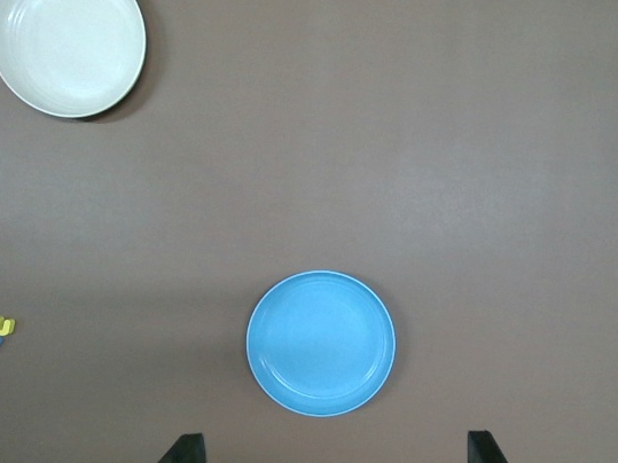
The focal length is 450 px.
How far do the arm's fingertips sit from the blue plate at pixel (321, 343)?

~0.447 m

